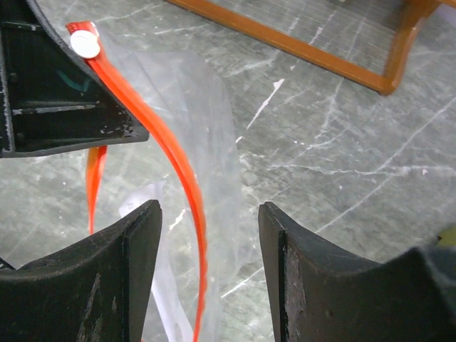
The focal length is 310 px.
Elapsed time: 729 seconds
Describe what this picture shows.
A clear plastic bag with an orange zip strip and a white slider is near a black gripper-like part on the left, with two black fingers in front and a grey marbled surface behind.
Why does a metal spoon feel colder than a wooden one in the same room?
Metal conducts heat away from your hand faster than wood does.
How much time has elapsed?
729 seconds
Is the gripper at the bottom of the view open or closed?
It is open.
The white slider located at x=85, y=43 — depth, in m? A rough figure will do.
0.16 m
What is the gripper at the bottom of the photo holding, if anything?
It does not appear to be gripping anything, though a clear plastic bag hangs between its fingers.
